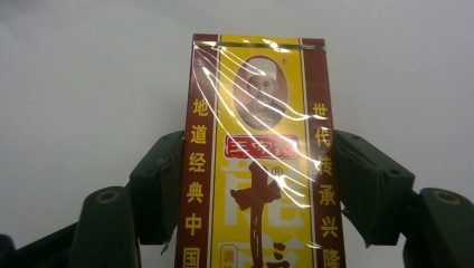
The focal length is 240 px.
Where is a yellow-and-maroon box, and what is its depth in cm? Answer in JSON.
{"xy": [261, 220], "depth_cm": 8.2}
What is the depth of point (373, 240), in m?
0.071
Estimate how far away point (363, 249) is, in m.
0.134
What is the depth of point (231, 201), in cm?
8.4
